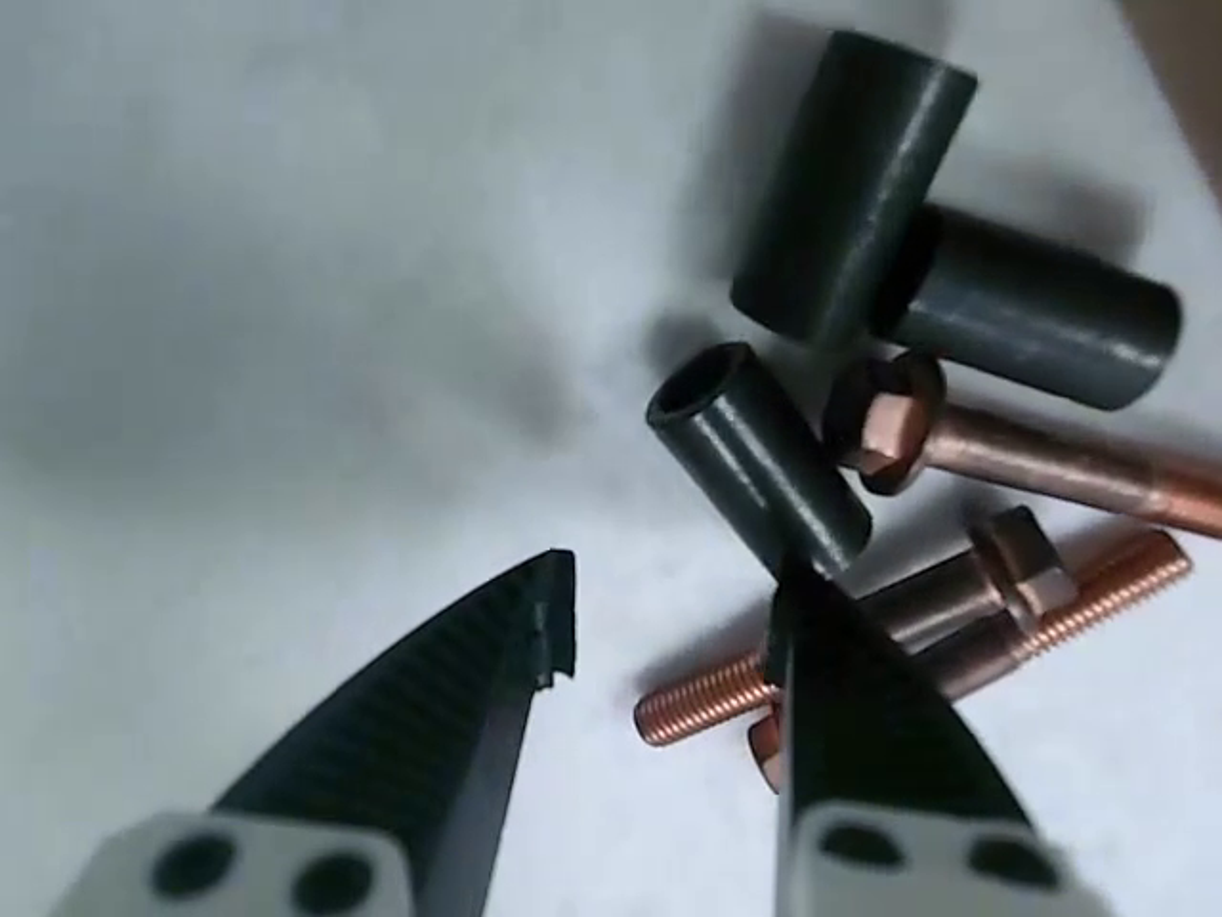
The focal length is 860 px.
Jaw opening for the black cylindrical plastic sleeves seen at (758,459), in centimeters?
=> 1.8 centimeters
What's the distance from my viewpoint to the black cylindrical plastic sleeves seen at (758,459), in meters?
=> 0.120 meters
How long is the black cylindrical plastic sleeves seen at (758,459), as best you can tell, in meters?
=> 0.039 meters
